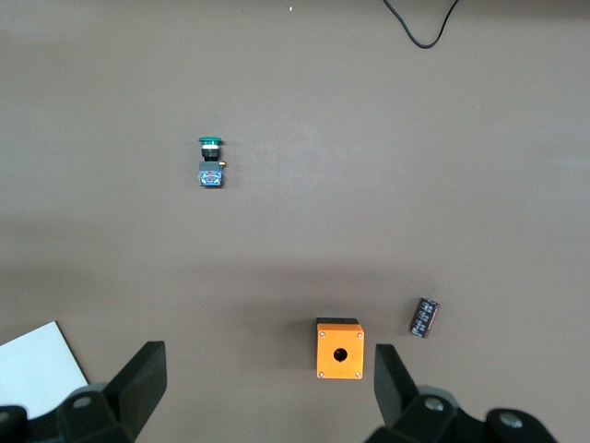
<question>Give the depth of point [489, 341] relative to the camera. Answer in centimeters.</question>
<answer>62.1 centimeters.</answer>
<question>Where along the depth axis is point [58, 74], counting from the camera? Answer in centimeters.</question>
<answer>59.3 centimeters.</answer>
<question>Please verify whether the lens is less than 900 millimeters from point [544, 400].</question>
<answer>Yes.</answer>
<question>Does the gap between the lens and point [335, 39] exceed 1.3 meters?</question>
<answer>No.</answer>
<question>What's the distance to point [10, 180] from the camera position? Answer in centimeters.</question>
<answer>60.4 centimeters.</answer>
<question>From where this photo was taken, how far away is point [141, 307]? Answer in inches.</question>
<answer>24.3 inches.</answer>
